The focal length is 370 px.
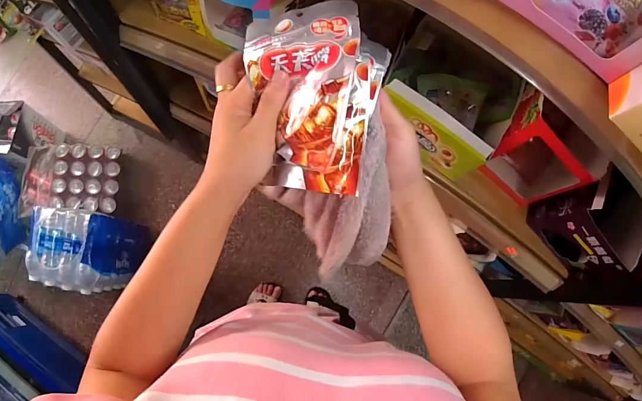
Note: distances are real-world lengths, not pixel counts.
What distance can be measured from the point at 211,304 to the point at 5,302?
79.0cm

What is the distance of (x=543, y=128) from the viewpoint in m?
0.35

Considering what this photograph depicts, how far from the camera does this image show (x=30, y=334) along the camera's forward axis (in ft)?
2.99

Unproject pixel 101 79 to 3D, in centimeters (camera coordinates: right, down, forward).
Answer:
(-71.0, -43.3, 102.5)

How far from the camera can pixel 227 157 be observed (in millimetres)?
275

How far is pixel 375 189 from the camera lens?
30.0 cm

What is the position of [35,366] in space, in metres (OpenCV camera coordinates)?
(-0.913, 0.516, 0.832)

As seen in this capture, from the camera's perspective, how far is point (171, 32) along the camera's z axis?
508 millimetres

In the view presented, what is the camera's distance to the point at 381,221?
1.027 feet

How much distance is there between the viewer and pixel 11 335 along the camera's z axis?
83.4 centimetres

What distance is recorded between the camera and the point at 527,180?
530 millimetres

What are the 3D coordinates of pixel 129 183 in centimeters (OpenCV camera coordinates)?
(-73.1, -8.1, 128.2)

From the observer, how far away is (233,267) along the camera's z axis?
1248mm

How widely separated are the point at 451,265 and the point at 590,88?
19.1 centimetres

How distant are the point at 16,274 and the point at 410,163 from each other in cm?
156.1

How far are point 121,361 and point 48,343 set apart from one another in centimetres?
106.8
